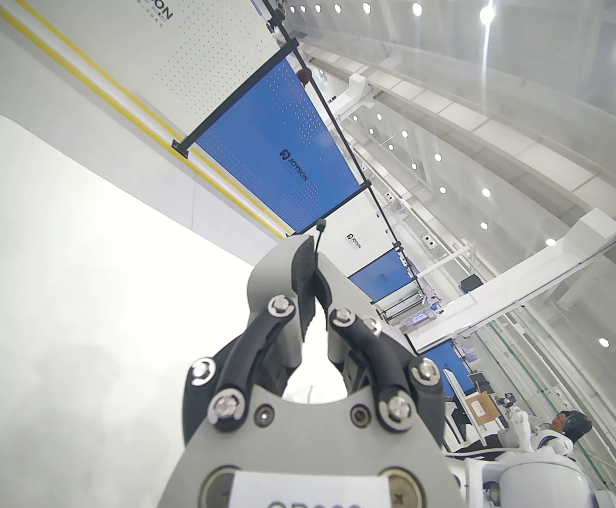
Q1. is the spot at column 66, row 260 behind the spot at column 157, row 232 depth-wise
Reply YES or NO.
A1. NO

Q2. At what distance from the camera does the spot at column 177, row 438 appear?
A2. 202 millimeters

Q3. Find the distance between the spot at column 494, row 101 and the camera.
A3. 4015 millimeters

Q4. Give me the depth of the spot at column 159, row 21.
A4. 1074 millimeters

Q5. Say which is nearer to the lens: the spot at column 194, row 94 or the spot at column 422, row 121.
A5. the spot at column 194, row 94

